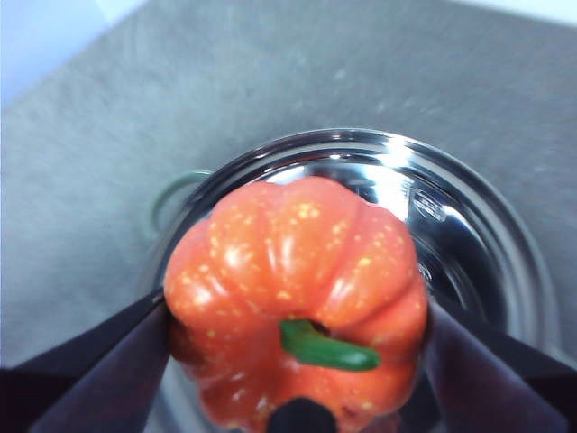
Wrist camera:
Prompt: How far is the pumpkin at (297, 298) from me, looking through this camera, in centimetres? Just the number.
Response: 9.0

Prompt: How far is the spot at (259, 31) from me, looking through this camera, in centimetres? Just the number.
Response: 62.3

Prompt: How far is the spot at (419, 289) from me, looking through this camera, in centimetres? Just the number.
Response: 10.4

